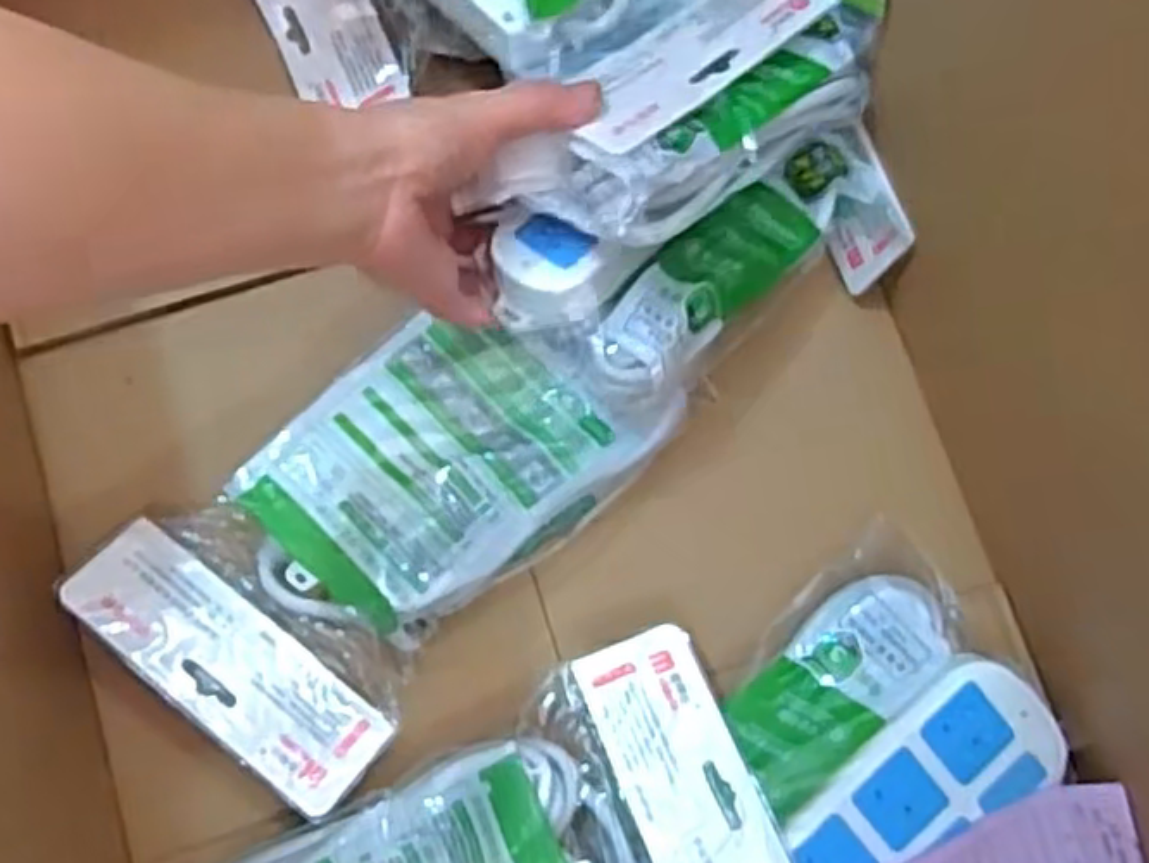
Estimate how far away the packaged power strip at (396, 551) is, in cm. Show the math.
Endpoints: (674, 370), (281, 799)
True size: about 27.1 cm
Apparent size = sqrt((674 - 281)^2 + (799 - 370)^2) = 582 px
Focal length: about 1130 px
Distance from the camera = focal length * true size / apparent size = 1130 * 27.1 / 582 = 52.6 cm
